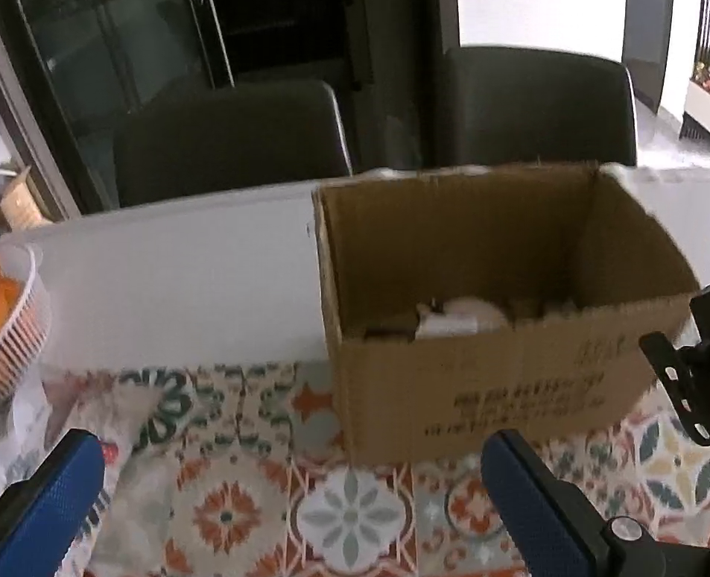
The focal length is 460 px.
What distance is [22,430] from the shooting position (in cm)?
26.4

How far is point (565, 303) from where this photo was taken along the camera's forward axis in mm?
388

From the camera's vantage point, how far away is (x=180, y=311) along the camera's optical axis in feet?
1.499

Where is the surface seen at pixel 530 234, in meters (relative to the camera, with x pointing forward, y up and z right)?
(0.362, 0.045, 0.148)

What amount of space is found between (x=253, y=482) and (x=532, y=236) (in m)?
0.298

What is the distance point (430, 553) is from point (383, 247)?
23.0 centimetres

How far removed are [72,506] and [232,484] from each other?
0.860 feet

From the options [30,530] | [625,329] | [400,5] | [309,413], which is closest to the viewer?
[30,530]

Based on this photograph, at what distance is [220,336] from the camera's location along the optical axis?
428mm

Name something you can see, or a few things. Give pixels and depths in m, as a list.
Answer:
- white table (179, 273): 0.501 m

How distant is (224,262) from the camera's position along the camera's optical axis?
0.509 metres

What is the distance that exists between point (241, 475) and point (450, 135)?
2.127 ft

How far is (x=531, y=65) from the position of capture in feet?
2.271

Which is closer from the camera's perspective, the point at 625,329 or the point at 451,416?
the point at 625,329

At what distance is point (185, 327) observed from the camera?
0.441 m

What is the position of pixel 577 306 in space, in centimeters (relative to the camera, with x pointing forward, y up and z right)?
(39.4, -1.5, 20.9)

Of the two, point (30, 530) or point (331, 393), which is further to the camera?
point (331, 393)

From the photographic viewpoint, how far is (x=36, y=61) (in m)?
1.178
